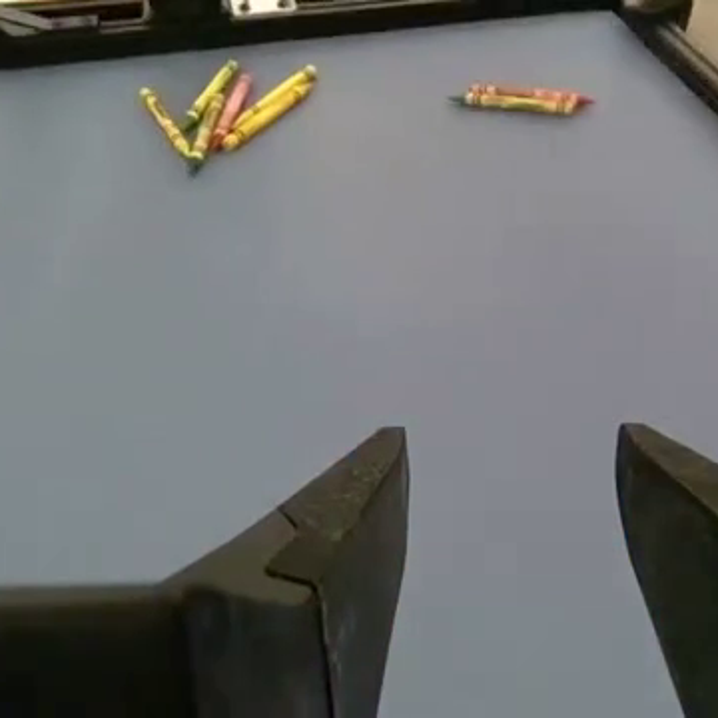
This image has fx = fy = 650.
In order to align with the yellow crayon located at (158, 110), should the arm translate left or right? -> left
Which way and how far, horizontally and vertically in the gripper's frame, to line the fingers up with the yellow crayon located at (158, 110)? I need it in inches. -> left: 8.4 in and up: 2.3 in
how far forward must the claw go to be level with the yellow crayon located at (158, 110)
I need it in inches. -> 15.0 in
